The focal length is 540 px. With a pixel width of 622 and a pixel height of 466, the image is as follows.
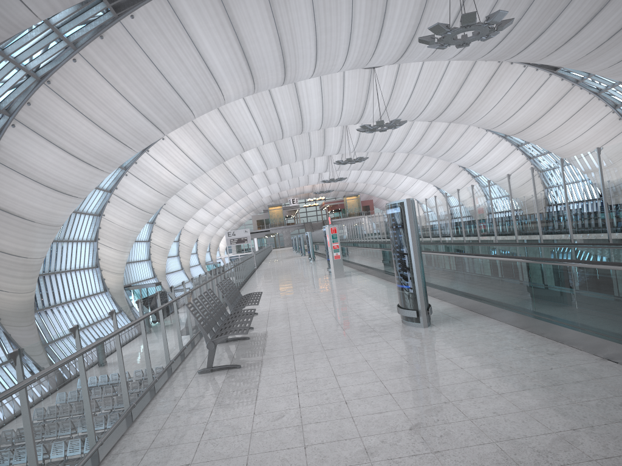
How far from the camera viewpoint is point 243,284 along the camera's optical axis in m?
21.2

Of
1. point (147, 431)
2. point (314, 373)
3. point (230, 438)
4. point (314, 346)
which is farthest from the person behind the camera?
point (314, 346)

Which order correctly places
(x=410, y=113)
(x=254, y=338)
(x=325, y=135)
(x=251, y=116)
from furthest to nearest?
(x=325, y=135), (x=410, y=113), (x=251, y=116), (x=254, y=338)

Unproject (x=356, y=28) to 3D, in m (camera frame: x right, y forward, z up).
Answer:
(2.42, 28.83, 10.97)

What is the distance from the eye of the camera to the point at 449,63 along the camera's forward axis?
43.4 meters

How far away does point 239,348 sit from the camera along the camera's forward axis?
8.10 m

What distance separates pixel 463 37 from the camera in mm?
23746

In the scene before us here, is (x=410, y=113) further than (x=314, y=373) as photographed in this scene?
Yes

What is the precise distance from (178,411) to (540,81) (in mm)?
46962

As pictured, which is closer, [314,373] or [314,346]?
[314,373]

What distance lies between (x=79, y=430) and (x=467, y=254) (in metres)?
6.36

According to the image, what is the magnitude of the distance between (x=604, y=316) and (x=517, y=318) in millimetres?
1766

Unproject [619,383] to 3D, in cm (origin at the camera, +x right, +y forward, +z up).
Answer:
(250, 438, -122)

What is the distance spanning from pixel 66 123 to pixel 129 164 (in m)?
16.8

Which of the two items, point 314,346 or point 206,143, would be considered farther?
point 206,143

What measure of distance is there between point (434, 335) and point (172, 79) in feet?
79.6

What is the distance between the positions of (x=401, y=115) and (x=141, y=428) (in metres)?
48.8

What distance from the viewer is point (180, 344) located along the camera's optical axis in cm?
814

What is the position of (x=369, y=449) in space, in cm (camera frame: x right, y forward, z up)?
(41, 372, -150)

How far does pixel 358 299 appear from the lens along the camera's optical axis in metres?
12.0

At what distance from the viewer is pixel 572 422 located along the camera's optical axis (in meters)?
3.72

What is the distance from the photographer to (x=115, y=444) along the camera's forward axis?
4.51m

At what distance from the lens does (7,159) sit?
85.9 feet
